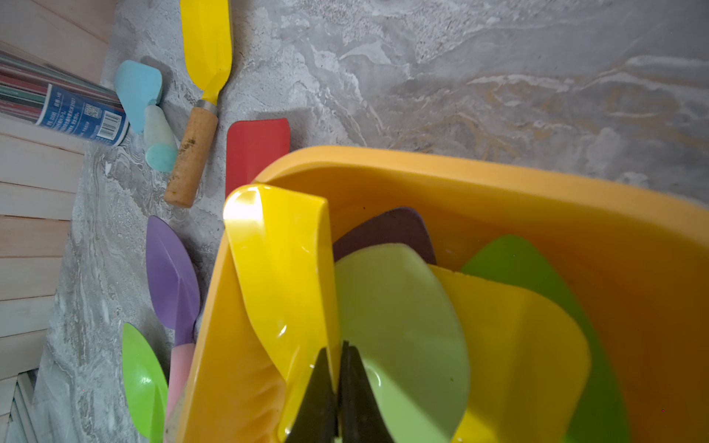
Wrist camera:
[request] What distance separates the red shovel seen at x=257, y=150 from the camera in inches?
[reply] 6.9 in
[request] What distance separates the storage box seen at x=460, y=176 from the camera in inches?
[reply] 2.5 in
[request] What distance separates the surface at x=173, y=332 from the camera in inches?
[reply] 9.4 in
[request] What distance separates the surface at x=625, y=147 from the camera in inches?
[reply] 3.9 in
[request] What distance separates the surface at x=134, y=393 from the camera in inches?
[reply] 9.6 in
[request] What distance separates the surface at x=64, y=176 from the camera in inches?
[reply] 17.4 in
